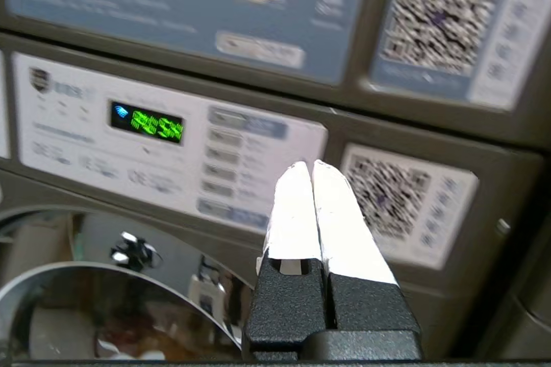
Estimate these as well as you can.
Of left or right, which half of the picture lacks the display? right
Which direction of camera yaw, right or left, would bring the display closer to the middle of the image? left
